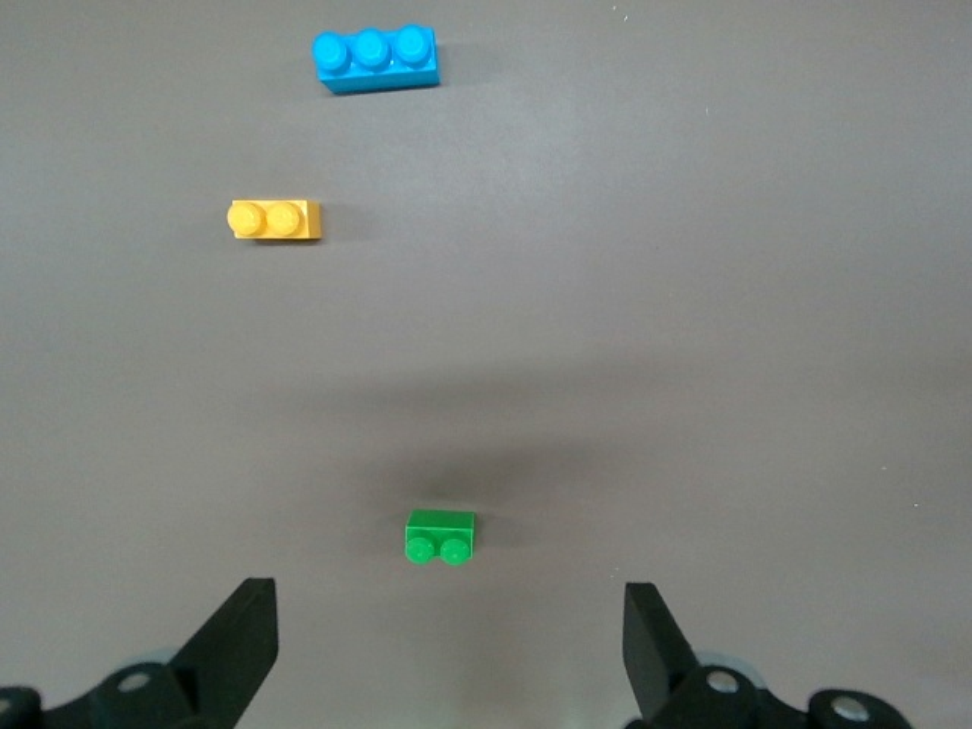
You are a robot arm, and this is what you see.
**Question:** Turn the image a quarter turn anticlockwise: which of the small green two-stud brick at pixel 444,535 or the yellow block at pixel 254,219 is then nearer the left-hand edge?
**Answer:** the yellow block

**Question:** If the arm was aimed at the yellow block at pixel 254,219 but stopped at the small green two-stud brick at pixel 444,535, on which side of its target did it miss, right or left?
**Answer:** right

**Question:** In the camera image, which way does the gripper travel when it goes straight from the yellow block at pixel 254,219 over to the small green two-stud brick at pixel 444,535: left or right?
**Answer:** right

